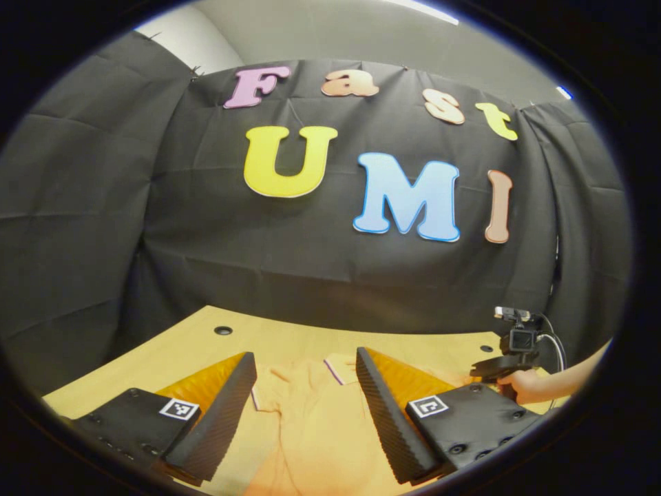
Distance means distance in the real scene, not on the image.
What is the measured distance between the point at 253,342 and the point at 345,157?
73.8 centimetres

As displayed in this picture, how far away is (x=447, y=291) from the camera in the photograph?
28.58 inches

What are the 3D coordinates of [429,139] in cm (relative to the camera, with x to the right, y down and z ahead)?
(40.6, -48.3, 70.9)

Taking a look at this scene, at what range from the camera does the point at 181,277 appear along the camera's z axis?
29.11 inches

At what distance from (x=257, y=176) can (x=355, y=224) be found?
0.407 metres

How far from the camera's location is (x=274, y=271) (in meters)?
0.730

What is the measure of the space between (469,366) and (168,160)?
149.5 centimetres

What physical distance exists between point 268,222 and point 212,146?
1.594 ft

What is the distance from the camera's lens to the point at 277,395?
343mm

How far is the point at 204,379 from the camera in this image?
84mm

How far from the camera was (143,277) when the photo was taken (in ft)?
2.437

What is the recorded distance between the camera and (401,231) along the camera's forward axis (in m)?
0.718

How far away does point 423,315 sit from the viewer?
2.403 feet

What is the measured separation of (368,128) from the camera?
71.2 cm

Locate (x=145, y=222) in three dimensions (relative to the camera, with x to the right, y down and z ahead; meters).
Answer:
(-0.847, -0.146, 0.748)

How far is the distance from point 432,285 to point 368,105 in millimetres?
823

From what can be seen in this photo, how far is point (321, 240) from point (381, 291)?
283 mm

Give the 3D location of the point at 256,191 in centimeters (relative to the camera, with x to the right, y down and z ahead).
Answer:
(-26.3, -23.3, 73.9)
